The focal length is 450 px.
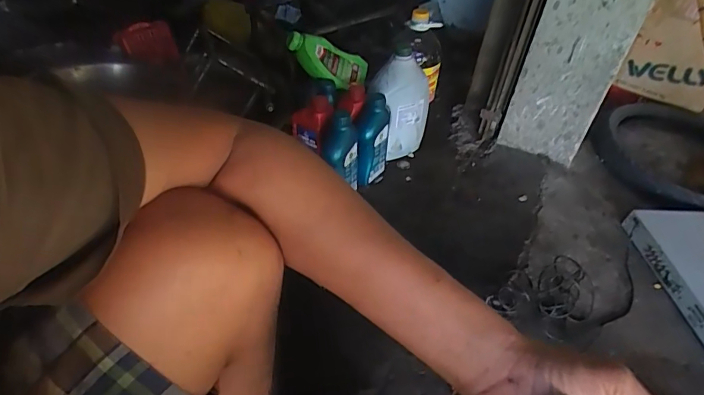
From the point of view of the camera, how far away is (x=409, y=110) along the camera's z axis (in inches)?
47.18

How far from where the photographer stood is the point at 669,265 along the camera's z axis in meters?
1.00

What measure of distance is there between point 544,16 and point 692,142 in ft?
2.33

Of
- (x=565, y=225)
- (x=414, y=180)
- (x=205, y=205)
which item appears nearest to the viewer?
(x=205, y=205)

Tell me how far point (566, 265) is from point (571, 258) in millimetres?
32

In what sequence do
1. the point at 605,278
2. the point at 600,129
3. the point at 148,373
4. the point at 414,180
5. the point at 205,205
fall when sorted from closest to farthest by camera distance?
1. the point at 148,373
2. the point at 205,205
3. the point at 605,278
4. the point at 414,180
5. the point at 600,129

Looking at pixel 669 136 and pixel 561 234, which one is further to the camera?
pixel 669 136

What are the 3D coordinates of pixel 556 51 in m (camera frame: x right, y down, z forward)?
(0.512, -0.366, 1.138)

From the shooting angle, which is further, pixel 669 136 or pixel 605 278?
pixel 669 136

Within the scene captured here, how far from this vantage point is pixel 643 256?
104.4 cm

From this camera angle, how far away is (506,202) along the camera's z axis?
3.798 ft

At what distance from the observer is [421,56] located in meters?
1.28

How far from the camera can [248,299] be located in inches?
12.38

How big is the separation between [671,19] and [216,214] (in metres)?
1.62

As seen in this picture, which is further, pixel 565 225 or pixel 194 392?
pixel 565 225

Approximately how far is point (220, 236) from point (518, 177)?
109.2 centimetres

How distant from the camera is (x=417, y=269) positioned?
334 mm

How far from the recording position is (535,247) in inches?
41.09

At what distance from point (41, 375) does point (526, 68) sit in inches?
48.34

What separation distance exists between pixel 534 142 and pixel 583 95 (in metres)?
0.19

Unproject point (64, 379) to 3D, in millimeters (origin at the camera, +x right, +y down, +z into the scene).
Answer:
(-170, 108, 262)

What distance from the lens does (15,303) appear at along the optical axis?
26.0 cm

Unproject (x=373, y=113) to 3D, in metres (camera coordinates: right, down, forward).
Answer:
(0.051, -0.206, 1.101)
